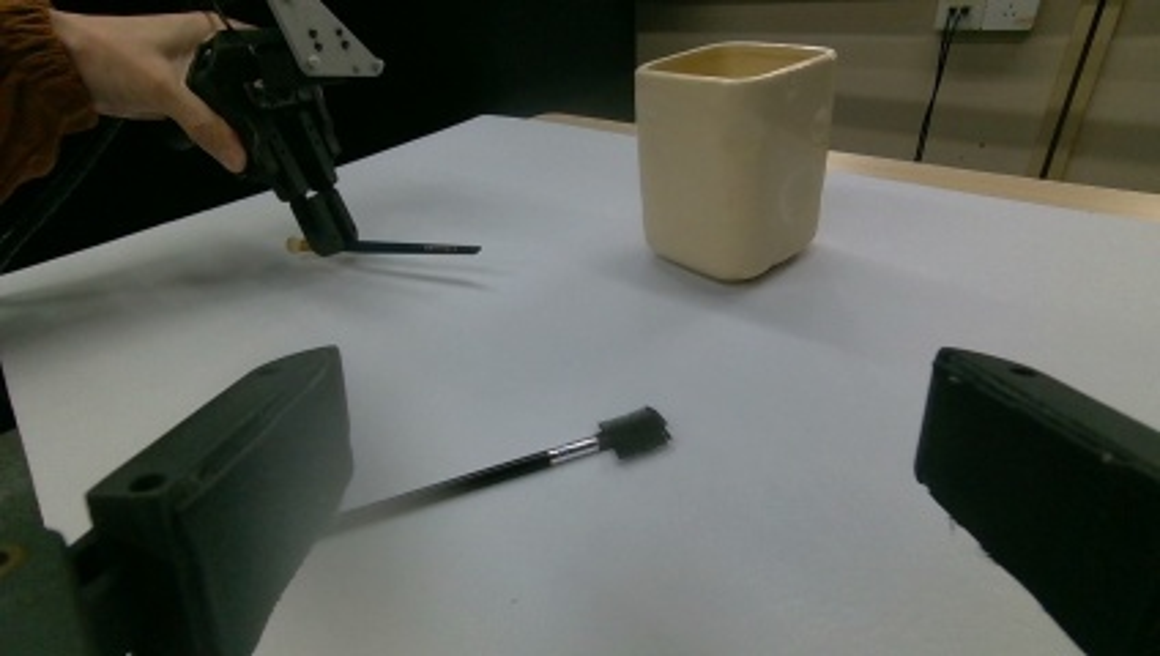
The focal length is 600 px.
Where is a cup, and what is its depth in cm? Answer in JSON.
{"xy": [734, 97], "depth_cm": 26.8}
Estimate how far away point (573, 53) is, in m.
1.243
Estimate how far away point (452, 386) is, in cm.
28.3
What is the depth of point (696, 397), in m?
0.257
